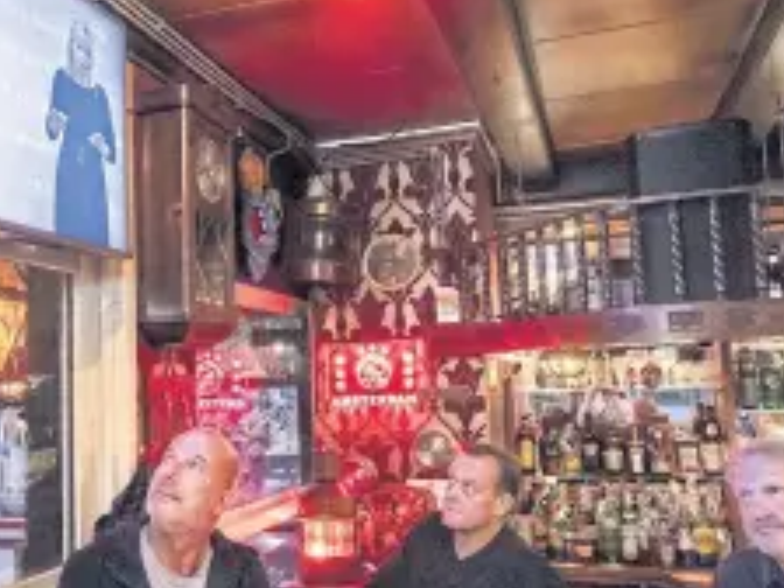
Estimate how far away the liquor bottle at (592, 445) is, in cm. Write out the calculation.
Endpoints: (591, 417), (591, 474)
Physical span ≈ 36.6 cm
Span in the image = 474 − 417 = 57 px
Focal length ≈ 770 px
Distance from the camera = focal length × physical span / span in the image = 770 × 36.6 / 57 = 494.4 cm
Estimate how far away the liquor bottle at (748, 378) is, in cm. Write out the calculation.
Endpoints: (746, 350), (752, 409)
Physical span ≈ 38.1 cm
Span in the image = √((752 − 746)² + (409 − 350)²) = 59 px
Distance from the camera = focal length × physical span / span in the image = 770 × 38.1 / 59 = 497.2 cm
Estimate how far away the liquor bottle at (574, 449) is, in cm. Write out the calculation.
Endpoints: (580, 427), (573, 473)
Physical span ≈ 30.6 cm
Span in the image = √((580 − 573)² + (473 − 427)²) = 47 px
Distance from the camera = focal length × physical span / span in the image = 770 × 30.6 / 47 = 501.3 cm
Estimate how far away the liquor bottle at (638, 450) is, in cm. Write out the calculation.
Endpoints: (636, 424), (637, 476)
Physical span ≈ 32.6 cm
Span in the image = √((637 − 636)² + (476 − 424)²) = 52 px
Distance from the camera = focal length × physical span / span in the image = 770 × 32.6 / 52 = 482.7 cm
